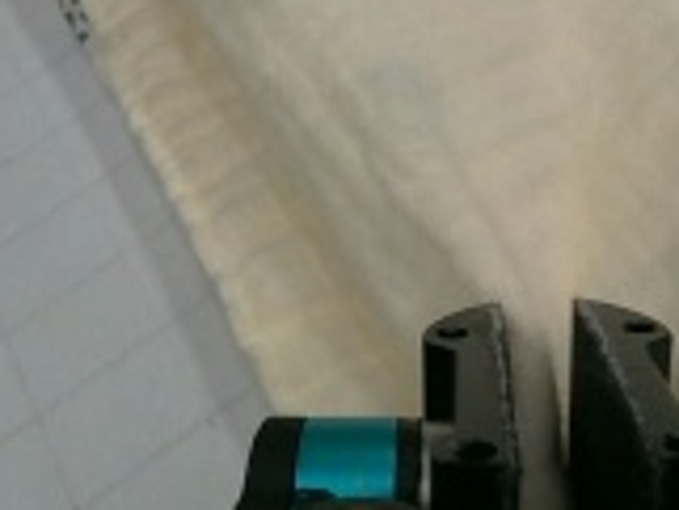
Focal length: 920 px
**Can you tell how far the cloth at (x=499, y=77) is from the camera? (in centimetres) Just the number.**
13.3

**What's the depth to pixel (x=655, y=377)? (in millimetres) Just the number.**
79

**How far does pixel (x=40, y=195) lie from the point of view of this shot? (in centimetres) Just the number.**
18.2

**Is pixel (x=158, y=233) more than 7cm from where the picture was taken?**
Yes.

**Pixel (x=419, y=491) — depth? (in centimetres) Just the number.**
7.6

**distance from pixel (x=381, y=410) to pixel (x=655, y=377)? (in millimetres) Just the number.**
41

